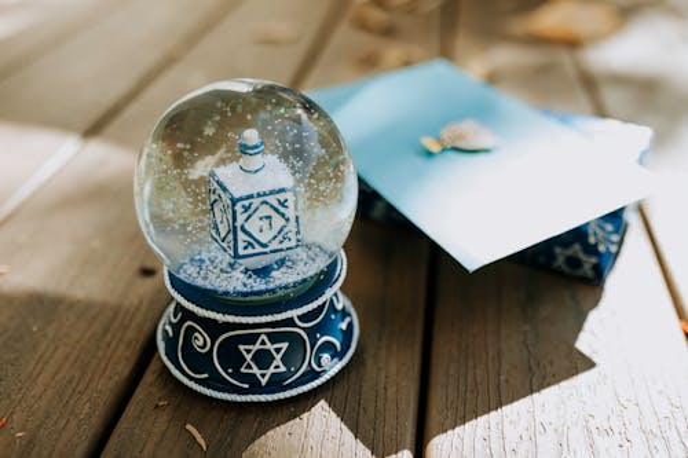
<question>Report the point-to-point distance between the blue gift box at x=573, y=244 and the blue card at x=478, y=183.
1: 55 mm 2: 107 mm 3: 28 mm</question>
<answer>1: 55 mm</answer>
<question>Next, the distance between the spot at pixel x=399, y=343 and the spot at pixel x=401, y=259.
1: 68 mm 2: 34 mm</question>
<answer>1: 68 mm</answer>
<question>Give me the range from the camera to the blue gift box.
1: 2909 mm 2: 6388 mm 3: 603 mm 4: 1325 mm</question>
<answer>3: 603 mm</answer>
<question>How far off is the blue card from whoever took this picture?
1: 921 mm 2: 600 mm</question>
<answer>2: 600 mm</answer>
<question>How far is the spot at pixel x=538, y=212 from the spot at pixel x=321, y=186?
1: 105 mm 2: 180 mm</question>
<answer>1: 105 mm</answer>
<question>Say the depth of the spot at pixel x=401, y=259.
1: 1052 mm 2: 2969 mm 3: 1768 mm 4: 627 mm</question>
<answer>4: 627 mm</answer>
